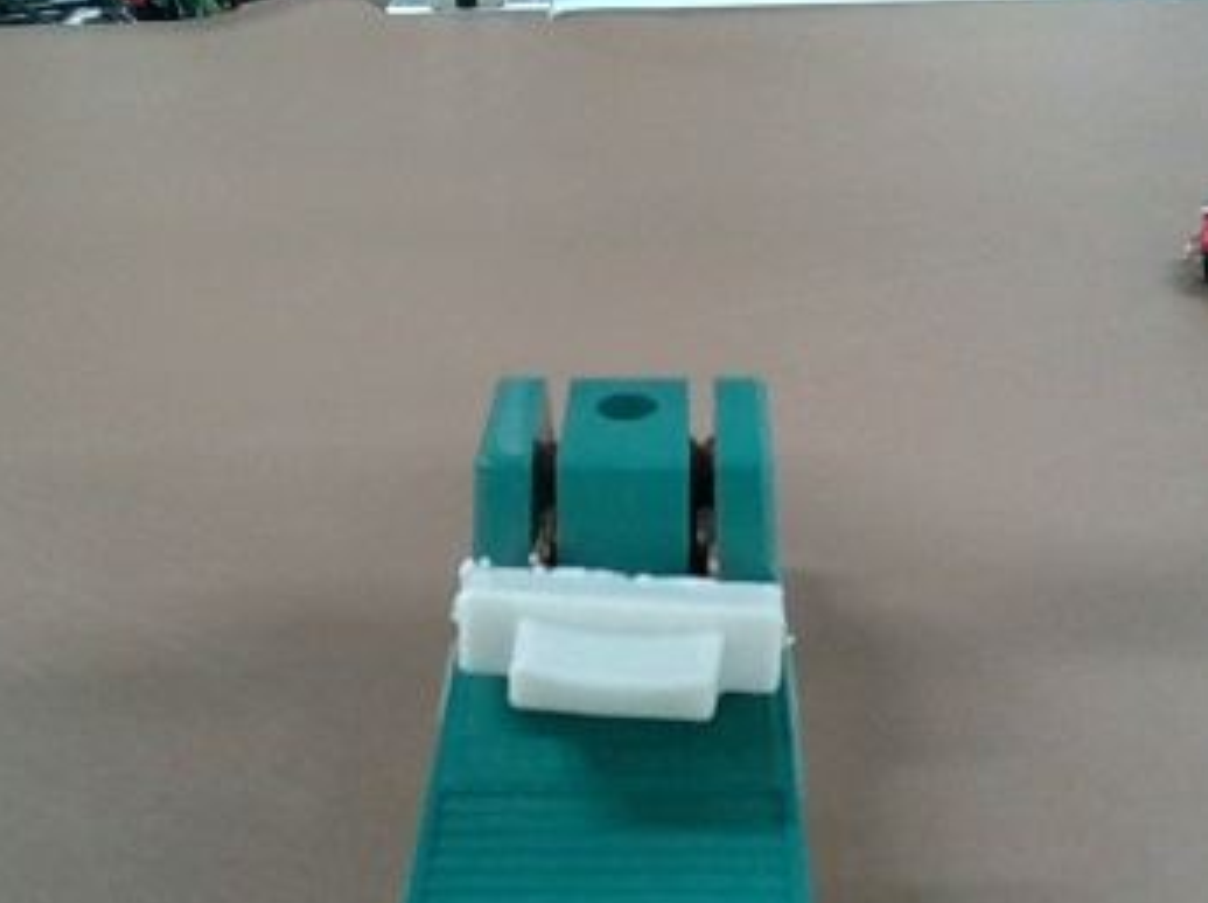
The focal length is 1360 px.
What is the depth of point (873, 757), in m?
0.203
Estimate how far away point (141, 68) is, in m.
0.591
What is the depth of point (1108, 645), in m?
0.226
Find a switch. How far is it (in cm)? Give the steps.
Position in the image: (614, 778)
Edges: (432, 770), (800, 770)
Apparent size = 800 − 432 = 368 px
Actual size ≈ 4.2 cm
Depth = focal length × actual size / apparent size = 1360 × 4.2 / 368 = 15.5 cm
